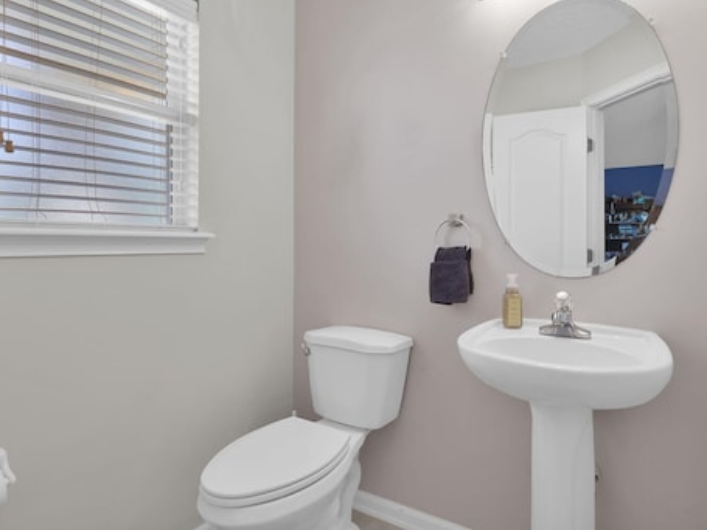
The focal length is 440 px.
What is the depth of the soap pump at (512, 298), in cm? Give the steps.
Edge pixels: (512, 273), (512, 329)
True span ≈ 18.6 cm
Apparent span = 329 − 273 = 56 px
Distance = focal length × true span ÷ apparent span = 440 × 18.6 ÷ 56 = 146.1 cm
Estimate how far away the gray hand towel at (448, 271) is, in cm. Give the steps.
Edge pixels: (451, 246), (451, 305)
True span ≈ 21.7 cm
Apparent span = 305 − 246 = 59 px
Distance = focal length × true span ÷ apparent span = 440 × 21.7 ÷ 59 = 161.8 cm
